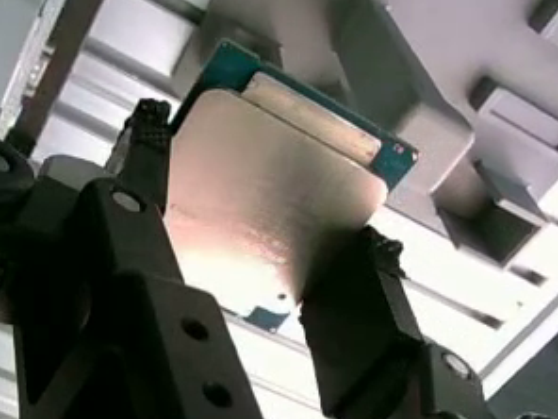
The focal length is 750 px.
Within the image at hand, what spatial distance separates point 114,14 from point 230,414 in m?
0.334

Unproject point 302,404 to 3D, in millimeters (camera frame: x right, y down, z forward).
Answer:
(16, 138, 528)

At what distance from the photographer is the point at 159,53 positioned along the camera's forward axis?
0.390 meters

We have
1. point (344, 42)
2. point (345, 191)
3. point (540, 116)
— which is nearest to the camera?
point (345, 191)

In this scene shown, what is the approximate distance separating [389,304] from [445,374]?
0.067 ft

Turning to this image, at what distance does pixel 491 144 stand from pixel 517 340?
0.156m

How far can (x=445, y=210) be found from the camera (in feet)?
1.459

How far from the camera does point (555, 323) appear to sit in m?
0.505

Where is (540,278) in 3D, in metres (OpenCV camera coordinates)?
(0.163, 0.044, 0.487)

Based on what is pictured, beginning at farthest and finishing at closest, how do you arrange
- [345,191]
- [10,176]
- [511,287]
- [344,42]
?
[511,287]
[344,42]
[345,191]
[10,176]

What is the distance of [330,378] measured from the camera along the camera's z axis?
13.9 centimetres

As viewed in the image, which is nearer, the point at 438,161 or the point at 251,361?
the point at 438,161

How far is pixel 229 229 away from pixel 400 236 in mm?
324

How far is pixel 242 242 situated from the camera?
0.494 feet

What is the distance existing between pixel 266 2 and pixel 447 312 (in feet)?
0.772

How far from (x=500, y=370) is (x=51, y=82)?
35.2cm

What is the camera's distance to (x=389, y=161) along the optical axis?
14.7 cm

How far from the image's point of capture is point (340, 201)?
14.7 centimetres

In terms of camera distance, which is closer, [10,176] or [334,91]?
[10,176]

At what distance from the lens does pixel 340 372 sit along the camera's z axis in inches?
5.40

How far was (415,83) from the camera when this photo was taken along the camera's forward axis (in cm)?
27.6

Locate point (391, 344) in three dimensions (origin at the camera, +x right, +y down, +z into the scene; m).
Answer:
(0.019, 0.023, 0.128)

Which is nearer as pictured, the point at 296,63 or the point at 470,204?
the point at 296,63
